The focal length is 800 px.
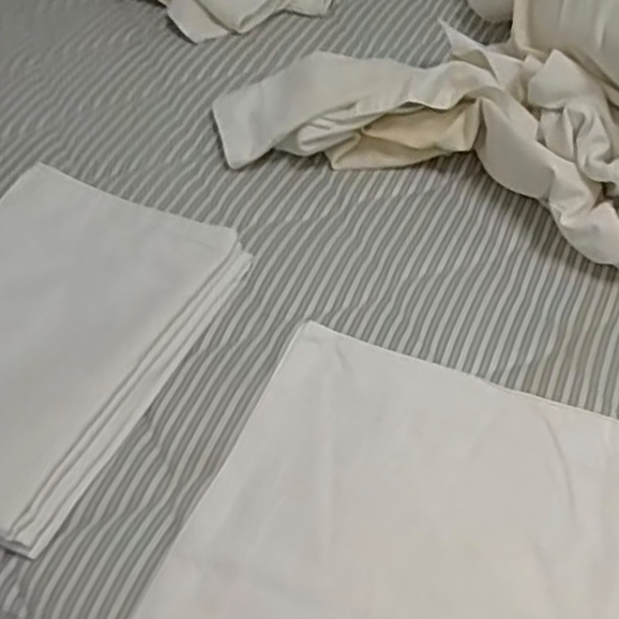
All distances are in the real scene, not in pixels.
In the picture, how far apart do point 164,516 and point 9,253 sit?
262 millimetres

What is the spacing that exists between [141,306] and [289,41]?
15.48 inches

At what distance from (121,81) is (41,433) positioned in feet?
1.372

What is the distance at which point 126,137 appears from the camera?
2.597ft

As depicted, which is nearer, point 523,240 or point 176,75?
point 523,240

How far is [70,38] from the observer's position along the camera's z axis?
92.1cm

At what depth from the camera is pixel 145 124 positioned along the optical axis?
0.801 m

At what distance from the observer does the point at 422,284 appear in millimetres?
648

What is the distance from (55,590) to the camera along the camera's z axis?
539mm

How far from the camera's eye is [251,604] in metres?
0.500

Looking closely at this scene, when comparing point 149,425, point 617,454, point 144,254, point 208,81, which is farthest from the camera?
point 208,81

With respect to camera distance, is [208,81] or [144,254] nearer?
[144,254]

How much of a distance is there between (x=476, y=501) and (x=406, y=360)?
0.127 meters

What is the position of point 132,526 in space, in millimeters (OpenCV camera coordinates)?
(-114, 145, 558)

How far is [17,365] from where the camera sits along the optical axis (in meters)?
0.614

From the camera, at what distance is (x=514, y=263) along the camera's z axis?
2.144 ft

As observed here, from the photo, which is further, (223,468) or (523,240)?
(523,240)

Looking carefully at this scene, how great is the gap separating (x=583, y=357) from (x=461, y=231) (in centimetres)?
16.5

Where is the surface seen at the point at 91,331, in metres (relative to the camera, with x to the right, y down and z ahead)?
(-0.153, 0.017, 0.614)

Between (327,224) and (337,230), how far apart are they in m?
0.013

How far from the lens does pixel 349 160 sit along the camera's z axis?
2.435ft

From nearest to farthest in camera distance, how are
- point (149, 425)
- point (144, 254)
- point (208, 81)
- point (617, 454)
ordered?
1. point (617, 454)
2. point (149, 425)
3. point (144, 254)
4. point (208, 81)

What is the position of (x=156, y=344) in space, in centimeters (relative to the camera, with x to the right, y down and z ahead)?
(-10.6, 2.6, 60.7)
